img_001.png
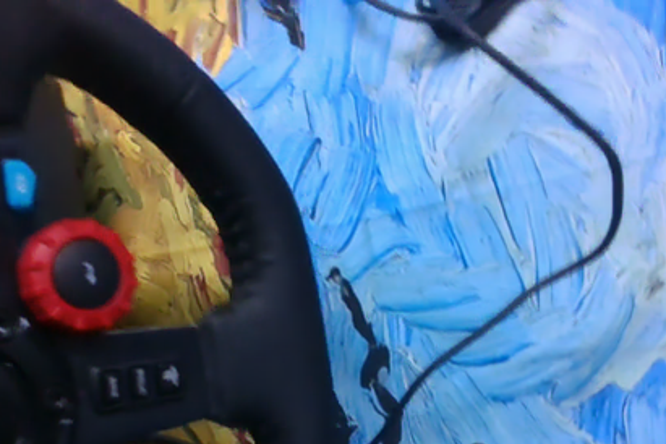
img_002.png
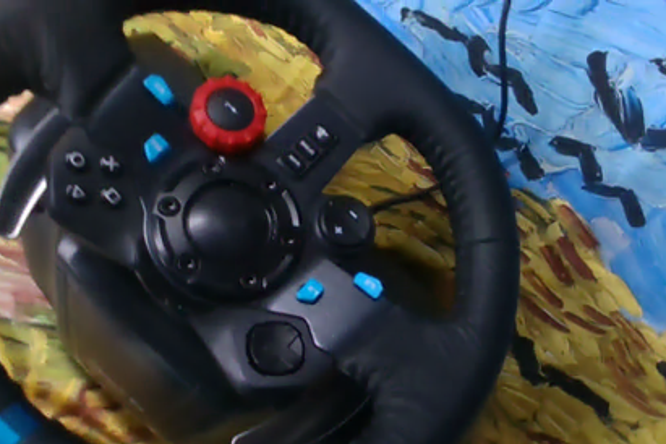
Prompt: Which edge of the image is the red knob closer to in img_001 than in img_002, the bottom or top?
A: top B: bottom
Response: B: bottom

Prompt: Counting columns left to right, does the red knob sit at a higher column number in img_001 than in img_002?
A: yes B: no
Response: B: no

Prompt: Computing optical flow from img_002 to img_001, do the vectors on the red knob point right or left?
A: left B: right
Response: A: left

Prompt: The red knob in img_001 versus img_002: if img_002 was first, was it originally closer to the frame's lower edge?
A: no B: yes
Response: A: no

